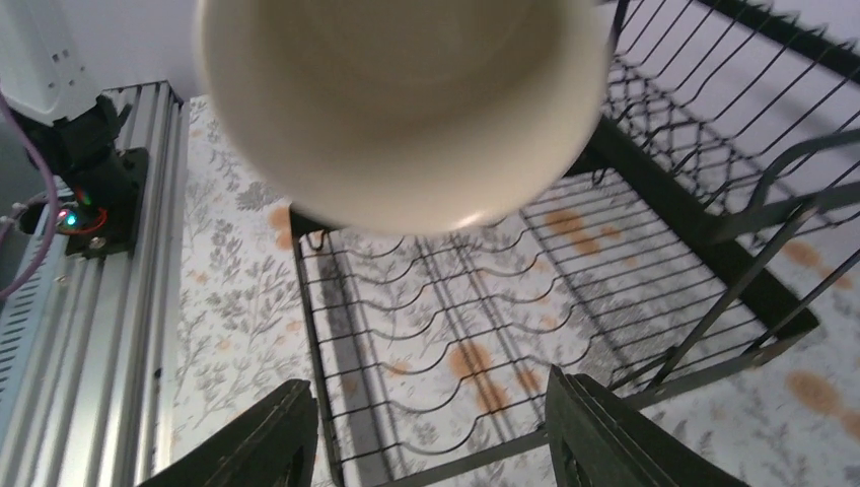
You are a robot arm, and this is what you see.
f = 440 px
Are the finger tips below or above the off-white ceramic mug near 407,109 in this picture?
Below
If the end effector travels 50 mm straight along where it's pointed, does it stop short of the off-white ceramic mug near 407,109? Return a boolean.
True
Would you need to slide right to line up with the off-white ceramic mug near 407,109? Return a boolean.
False
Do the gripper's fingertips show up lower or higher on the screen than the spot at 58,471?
Higher
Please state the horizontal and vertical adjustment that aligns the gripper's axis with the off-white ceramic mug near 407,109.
Left 13 mm; up 51 mm
